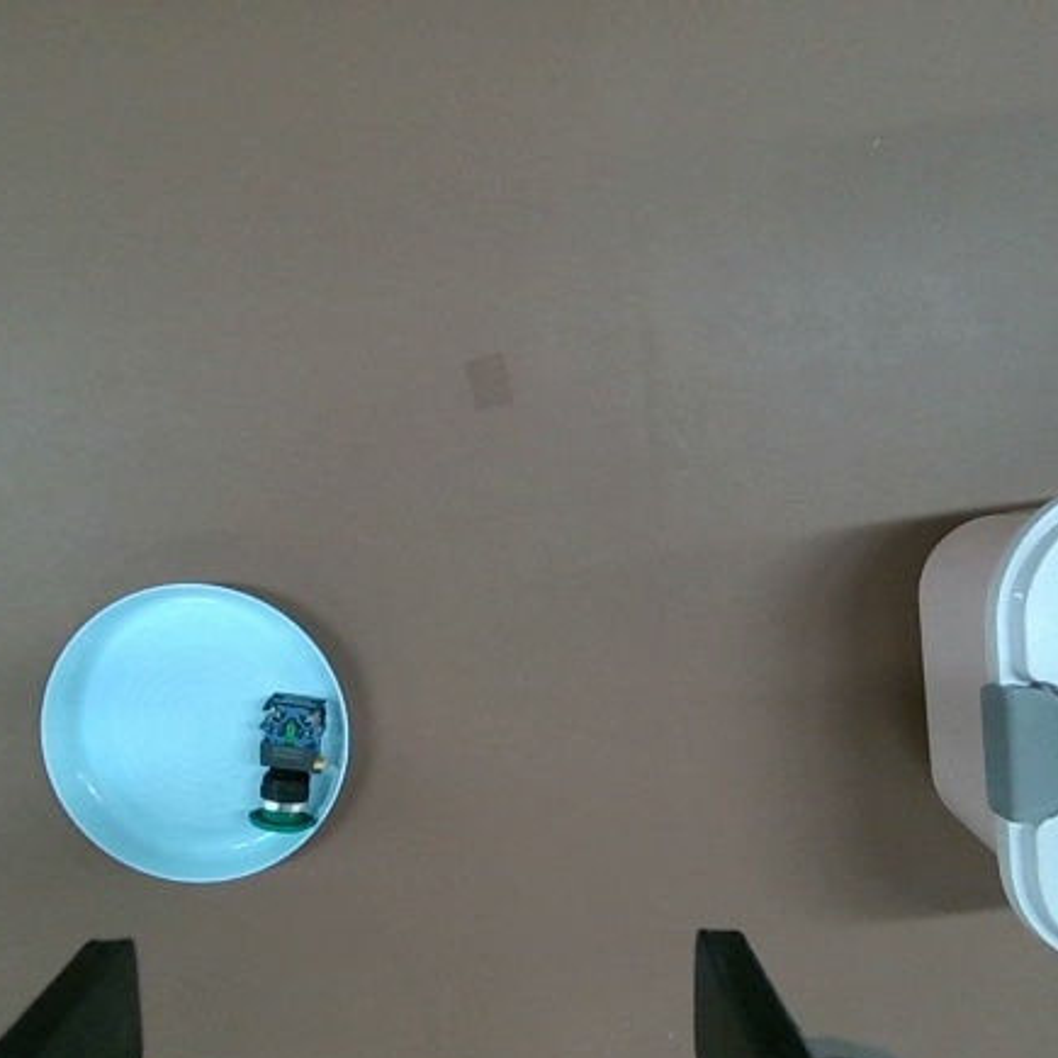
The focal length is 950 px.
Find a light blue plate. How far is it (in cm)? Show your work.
Location: (164, 682)
Endpoints: (195, 584), (195, 881)
Apparent size = 881 - 584 = 297 px
Real size ≈ 18.3 cm
Distance from the camera = focal length × real size / apparent size = 950 × 18.3 / 297 = 58.5 cm
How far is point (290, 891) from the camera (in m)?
0.60
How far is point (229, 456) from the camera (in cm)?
56.4
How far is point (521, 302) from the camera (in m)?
0.56
